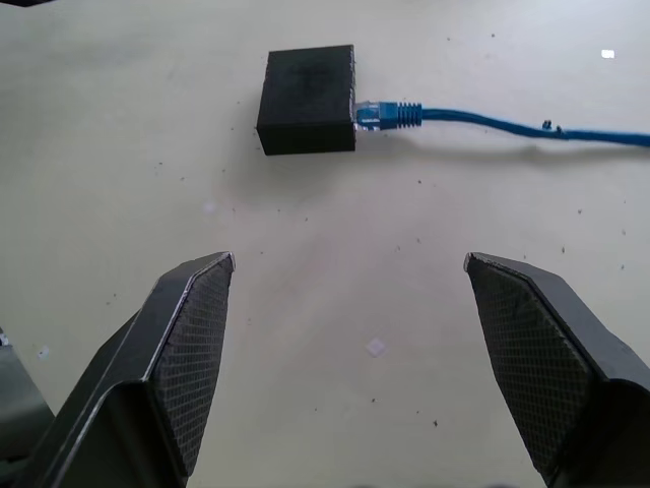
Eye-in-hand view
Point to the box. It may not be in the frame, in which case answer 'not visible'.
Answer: column 309, row 99
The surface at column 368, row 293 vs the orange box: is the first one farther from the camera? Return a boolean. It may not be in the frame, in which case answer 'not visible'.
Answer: not visible
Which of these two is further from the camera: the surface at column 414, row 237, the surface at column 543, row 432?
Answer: surface at column 414, row 237
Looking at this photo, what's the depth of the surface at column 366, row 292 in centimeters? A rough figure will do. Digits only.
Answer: 16
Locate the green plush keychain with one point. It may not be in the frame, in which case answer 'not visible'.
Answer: not visible
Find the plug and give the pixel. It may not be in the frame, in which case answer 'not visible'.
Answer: column 383, row 112
